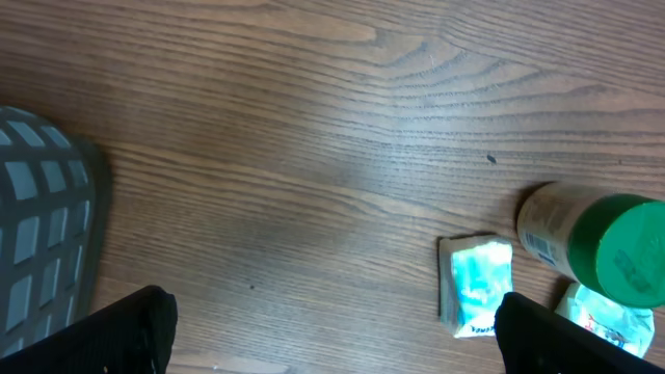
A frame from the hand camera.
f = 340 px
[INFO] the jar located at (589, 228) sideways correction: Right: 0.154 meters.
[INFO] end effector to the jar located at (589, 228) axial: 0.099 meters.
